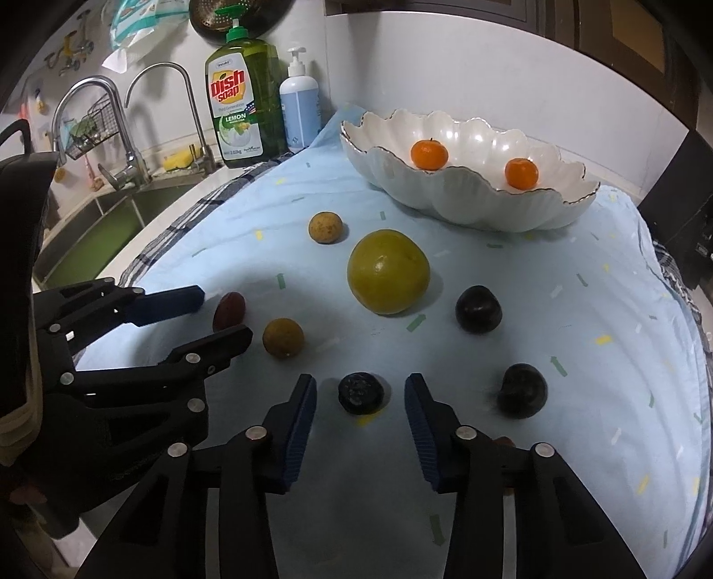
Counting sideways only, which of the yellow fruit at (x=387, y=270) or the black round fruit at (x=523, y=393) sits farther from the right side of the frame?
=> The yellow fruit
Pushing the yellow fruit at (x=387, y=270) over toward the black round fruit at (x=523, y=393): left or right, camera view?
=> Right
